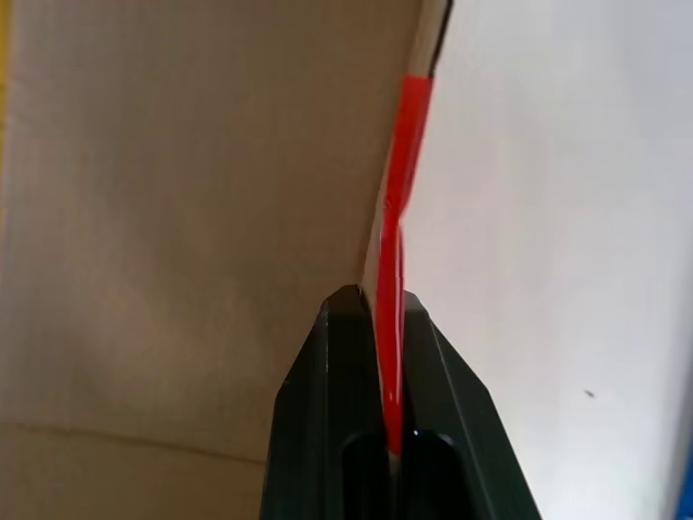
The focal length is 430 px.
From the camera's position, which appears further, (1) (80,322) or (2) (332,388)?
(1) (80,322)

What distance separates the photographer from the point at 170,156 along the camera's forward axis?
0.433 feet

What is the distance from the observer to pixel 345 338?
0.223ft

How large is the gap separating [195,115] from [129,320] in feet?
0.220

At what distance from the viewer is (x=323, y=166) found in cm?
12.9

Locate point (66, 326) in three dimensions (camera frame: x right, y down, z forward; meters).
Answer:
(-0.088, 0.023, 0.137)

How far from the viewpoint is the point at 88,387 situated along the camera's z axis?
0.451 ft

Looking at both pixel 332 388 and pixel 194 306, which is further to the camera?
pixel 194 306

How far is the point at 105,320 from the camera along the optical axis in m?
0.136

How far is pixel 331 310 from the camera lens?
73mm

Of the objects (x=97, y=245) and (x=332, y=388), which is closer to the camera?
(x=332, y=388)

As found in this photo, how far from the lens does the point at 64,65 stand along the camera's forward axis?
0.129 metres

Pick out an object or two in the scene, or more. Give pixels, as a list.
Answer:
- red tape [404, 173]

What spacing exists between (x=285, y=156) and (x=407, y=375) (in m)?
0.086

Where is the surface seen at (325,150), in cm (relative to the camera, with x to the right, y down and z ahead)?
(-0.4, -3.1, 12.8)

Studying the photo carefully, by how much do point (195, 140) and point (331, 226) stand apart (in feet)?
0.162

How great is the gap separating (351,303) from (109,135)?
0.103m

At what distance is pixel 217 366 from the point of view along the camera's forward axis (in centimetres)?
13.4
